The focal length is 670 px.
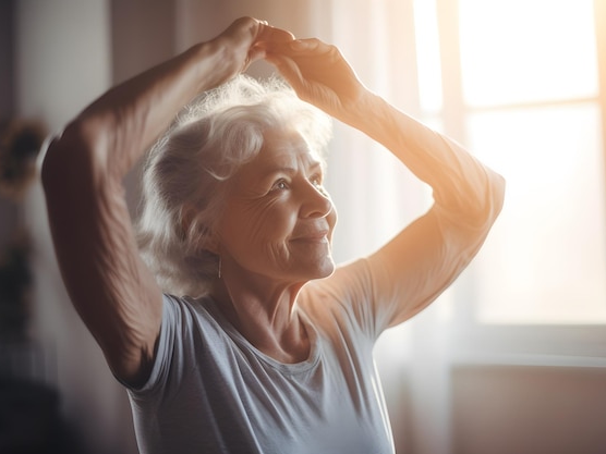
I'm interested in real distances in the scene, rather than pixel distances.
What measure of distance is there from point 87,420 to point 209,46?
2.33m

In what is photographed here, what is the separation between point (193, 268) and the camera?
1032mm

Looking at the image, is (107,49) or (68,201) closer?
(68,201)

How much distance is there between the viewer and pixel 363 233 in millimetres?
2121

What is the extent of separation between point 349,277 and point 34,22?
2661 millimetres

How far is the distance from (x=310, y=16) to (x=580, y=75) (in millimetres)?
879

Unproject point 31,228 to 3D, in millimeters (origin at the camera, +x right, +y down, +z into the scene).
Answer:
(-1279, 5, 3156)

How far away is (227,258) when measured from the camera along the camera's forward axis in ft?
3.30

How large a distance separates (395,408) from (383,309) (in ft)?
3.63

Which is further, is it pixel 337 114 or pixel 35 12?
pixel 35 12

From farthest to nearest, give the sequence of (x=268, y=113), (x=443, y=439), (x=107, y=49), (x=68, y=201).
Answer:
(x=107, y=49), (x=443, y=439), (x=268, y=113), (x=68, y=201)

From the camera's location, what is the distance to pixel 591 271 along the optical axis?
207 cm

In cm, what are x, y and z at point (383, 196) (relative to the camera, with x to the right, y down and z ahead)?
(25, -10, 210)

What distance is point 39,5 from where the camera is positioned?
3141 mm

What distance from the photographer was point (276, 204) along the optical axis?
970 millimetres

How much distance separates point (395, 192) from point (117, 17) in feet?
4.33

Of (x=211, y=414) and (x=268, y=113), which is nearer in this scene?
(x=211, y=414)

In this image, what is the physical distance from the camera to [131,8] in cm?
259

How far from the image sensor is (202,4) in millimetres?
2356

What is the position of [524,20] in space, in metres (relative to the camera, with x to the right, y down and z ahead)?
(0.71, -0.66, 2.12)

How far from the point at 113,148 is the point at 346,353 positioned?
49 centimetres

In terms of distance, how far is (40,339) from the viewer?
10.1ft

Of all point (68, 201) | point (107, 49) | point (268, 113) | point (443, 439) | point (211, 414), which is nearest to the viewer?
point (68, 201)
